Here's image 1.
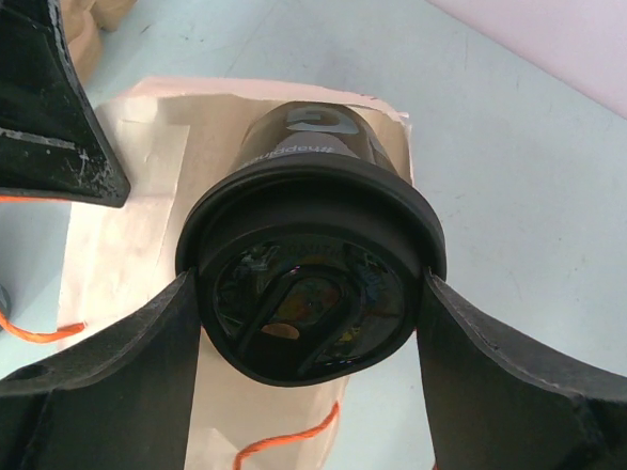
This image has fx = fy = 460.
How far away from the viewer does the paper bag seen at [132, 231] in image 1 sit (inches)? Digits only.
9
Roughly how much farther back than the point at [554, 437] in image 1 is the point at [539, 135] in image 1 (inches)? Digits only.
22
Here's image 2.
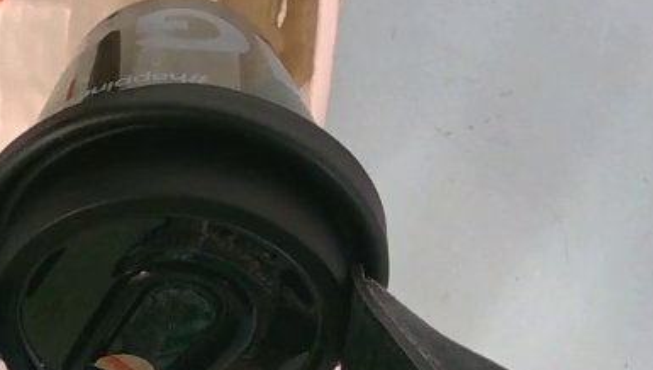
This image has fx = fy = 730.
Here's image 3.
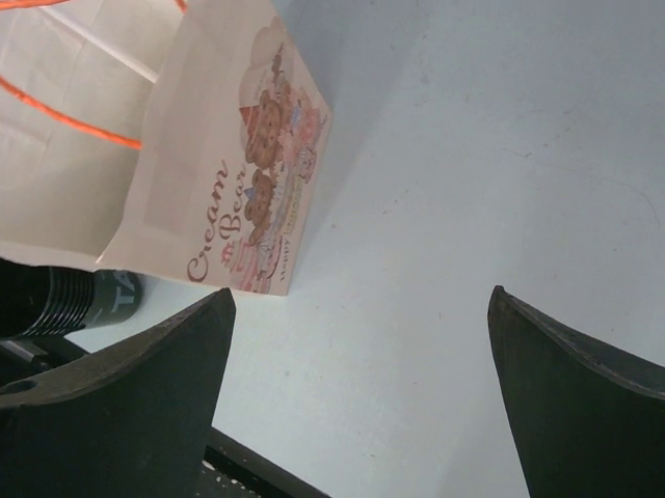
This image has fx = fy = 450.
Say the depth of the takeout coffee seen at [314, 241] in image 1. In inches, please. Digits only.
5
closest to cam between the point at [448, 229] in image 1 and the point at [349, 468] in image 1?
point at [349, 468] in image 1
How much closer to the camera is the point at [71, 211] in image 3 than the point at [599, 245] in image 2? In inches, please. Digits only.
12
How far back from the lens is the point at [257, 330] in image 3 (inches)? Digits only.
19
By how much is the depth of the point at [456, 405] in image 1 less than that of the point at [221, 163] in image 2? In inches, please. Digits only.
1
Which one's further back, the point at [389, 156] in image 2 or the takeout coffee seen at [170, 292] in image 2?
point at [389, 156] in image 2
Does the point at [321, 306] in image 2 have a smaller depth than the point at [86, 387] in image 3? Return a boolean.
false
